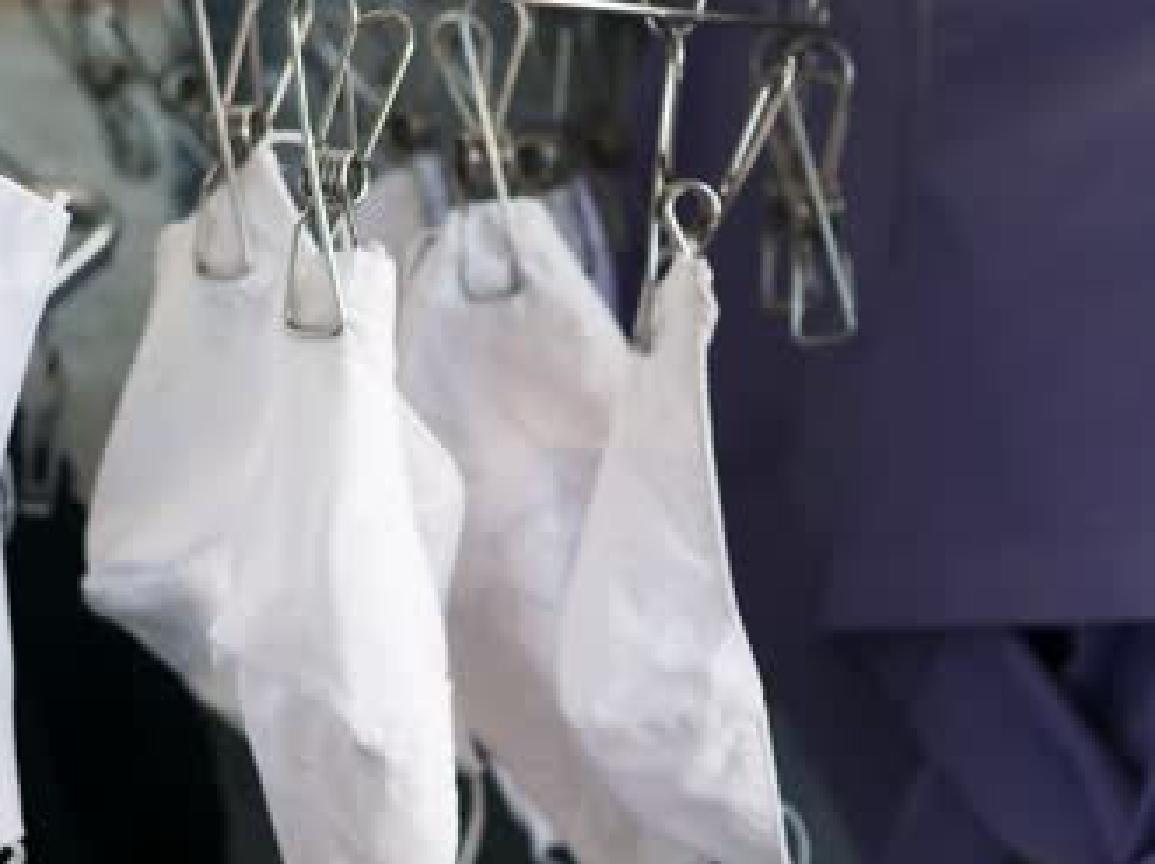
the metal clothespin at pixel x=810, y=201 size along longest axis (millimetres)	77
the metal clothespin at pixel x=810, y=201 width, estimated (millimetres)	18
